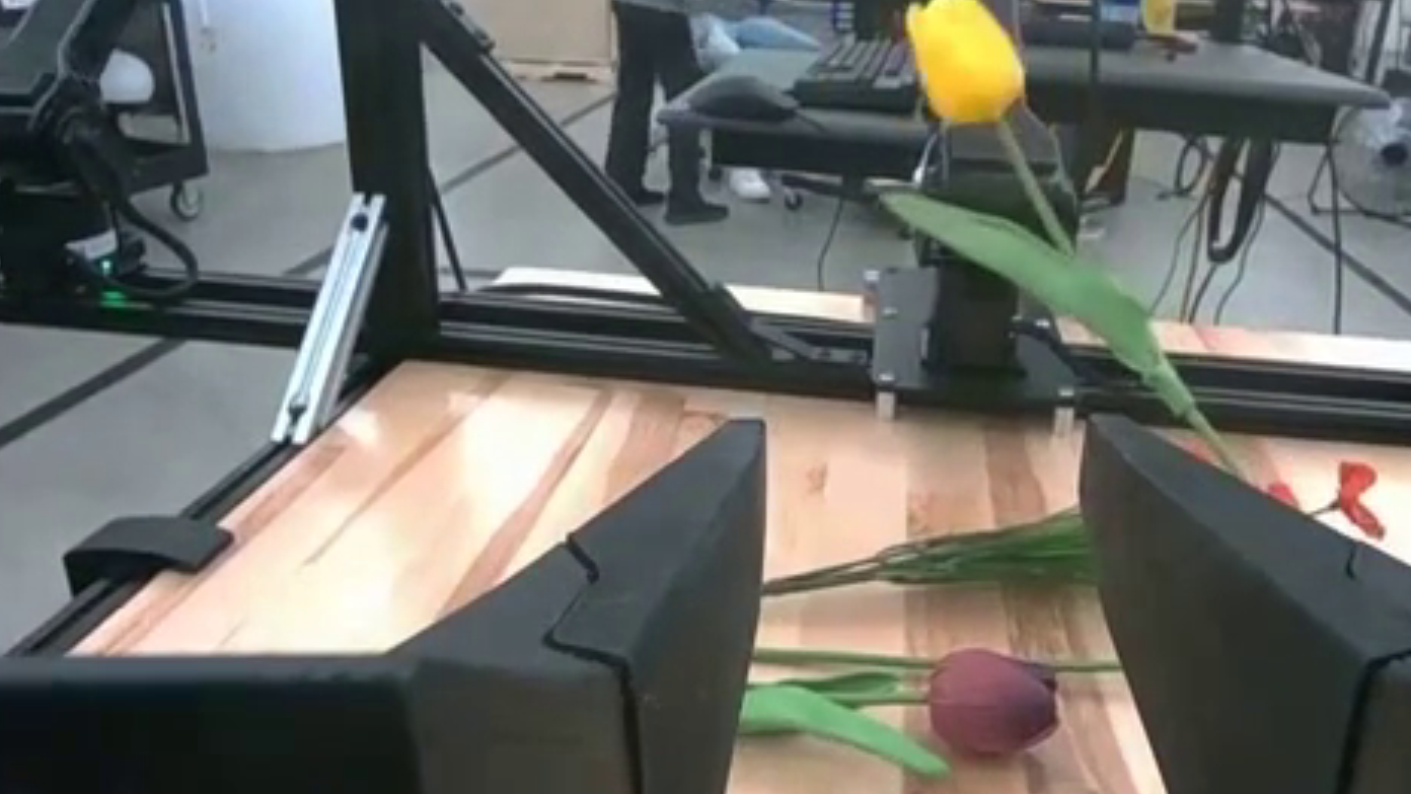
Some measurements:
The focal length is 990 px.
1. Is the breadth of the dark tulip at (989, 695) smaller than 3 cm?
No
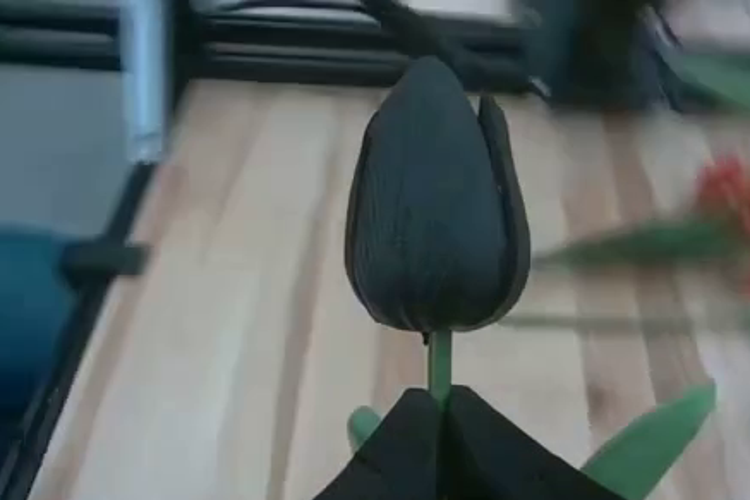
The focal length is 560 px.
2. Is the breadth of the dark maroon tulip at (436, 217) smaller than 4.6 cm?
Yes
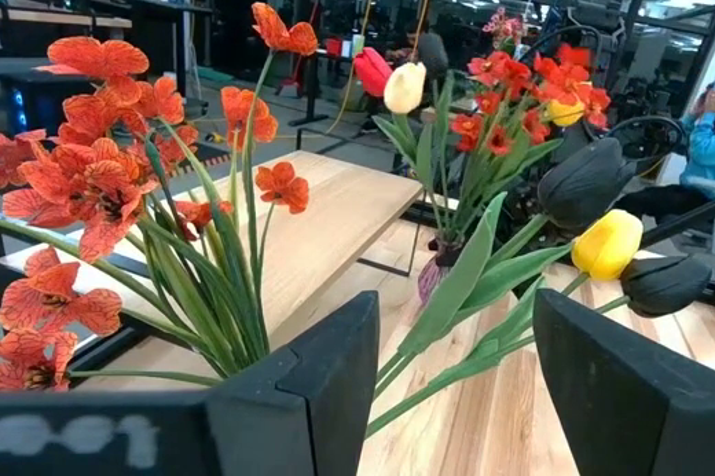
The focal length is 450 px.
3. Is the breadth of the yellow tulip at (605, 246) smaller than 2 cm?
No
